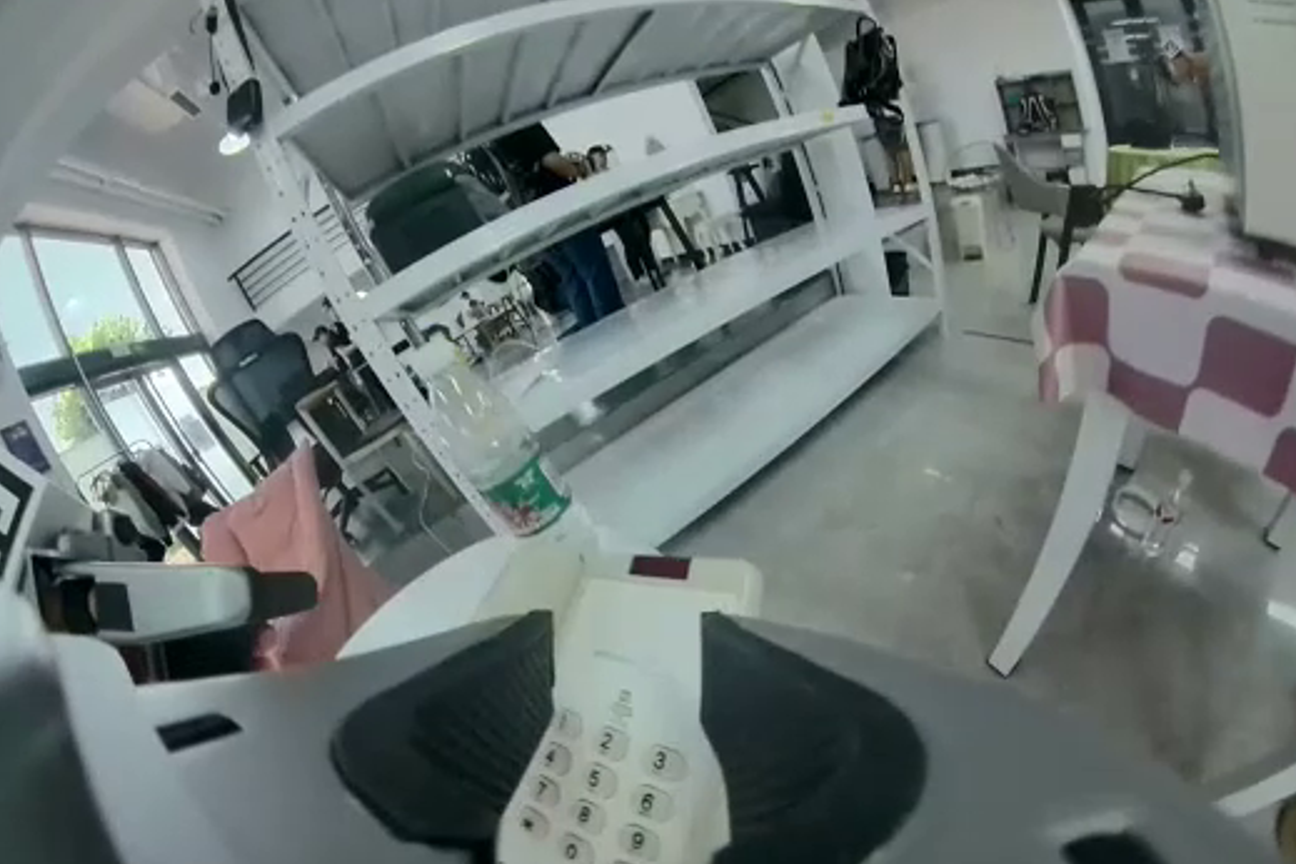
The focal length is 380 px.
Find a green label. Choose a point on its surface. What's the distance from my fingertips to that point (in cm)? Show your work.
Where the fingertips would meet: at (598, 610), depth ≈ 10.7 cm
Green label: at (533, 498), depth ≈ 29.2 cm
Forward = object depth - fingertip depth = 29.2 - 10.7 = 18.5 cm
Right of the fingertips ≈ -6.3 cm
Down from the fingertips ≈ -0.1 cm
Total distance = √(forward² + right² + down²) = √(18.5² + (-6.3)² + (-0.1)²) = 19.5 cm
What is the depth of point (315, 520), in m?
0.871
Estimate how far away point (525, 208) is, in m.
0.677
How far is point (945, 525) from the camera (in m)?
0.814
